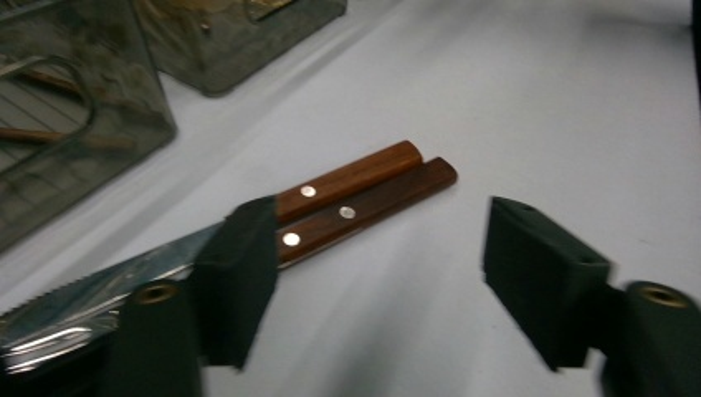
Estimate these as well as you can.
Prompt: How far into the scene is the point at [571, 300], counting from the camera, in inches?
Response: 2.6 in

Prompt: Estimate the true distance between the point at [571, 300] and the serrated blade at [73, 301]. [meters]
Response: 0.153 m

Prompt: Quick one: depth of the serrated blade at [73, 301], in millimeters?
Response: 127 mm

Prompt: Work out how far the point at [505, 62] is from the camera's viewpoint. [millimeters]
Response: 264 mm

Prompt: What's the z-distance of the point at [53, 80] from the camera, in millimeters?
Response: 194 mm

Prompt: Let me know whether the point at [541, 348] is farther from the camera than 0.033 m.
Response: yes

